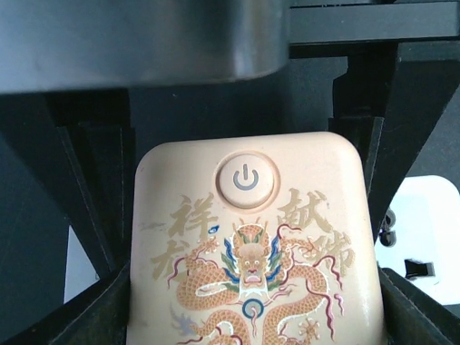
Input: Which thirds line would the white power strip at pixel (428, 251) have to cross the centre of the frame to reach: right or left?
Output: left
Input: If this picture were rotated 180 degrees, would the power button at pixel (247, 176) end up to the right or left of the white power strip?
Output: right
